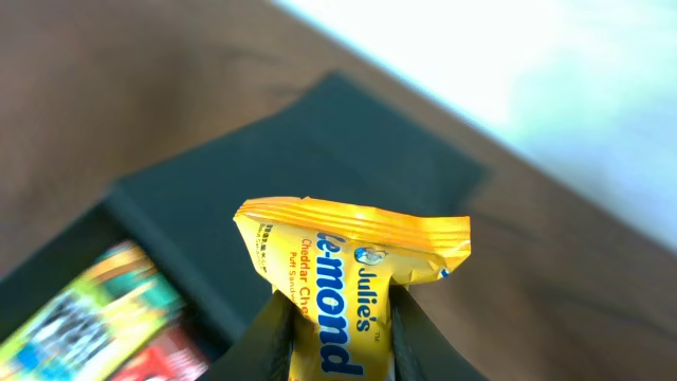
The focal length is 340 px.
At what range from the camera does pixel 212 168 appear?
0.274 metres

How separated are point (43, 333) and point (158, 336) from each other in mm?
88

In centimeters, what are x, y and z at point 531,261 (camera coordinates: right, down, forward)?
(16.7, 6.2, 28.9)

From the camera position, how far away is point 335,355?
0.077 m

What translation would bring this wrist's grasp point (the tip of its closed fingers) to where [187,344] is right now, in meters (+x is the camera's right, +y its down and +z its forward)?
(-0.098, 0.069, 0.133)

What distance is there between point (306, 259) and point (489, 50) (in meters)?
0.307

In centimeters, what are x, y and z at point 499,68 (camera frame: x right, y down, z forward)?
(15.2, -11.2, 31.6)

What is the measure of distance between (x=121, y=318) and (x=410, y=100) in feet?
1.057

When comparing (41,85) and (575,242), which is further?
(41,85)

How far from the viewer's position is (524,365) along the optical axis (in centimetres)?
25.7

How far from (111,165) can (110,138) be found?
0.110ft

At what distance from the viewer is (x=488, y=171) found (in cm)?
32.4

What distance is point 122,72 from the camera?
387 millimetres

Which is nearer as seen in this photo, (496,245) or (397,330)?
(397,330)

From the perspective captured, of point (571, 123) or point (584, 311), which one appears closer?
point (584, 311)

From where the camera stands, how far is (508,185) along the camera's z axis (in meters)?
0.318

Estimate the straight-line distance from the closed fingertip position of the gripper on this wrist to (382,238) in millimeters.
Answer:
25

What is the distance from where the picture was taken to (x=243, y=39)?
1.321 ft

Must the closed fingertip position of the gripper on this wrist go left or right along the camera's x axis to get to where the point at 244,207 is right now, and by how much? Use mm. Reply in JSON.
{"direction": "left", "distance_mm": 27}

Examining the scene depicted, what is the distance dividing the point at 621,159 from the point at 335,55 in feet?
0.960

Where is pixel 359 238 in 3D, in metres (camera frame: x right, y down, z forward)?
(0.007, 0.014, 0.094)

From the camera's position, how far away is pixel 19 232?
0.312 metres

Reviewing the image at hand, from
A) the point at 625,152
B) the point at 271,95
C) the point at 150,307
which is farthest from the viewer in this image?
the point at 271,95

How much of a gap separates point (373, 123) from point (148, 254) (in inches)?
9.29

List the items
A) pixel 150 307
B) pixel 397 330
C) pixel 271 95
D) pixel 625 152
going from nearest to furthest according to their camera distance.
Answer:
pixel 397 330 < pixel 150 307 < pixel 625 152 < pixel 271 95

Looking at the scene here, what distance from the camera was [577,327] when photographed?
26.7cm

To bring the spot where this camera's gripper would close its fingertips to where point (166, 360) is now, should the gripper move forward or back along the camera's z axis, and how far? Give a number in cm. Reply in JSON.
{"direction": "forward", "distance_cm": 12.7}
